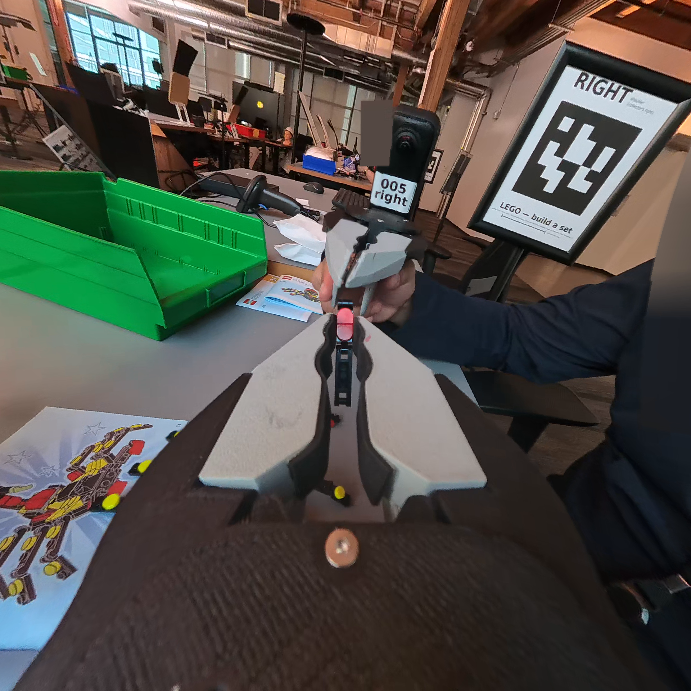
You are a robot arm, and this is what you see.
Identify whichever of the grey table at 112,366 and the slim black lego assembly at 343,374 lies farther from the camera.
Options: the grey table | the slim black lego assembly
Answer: the grey table
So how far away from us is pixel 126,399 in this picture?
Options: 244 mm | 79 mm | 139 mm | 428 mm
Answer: 244 mm
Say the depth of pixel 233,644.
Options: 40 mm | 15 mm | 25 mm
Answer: 40 mm
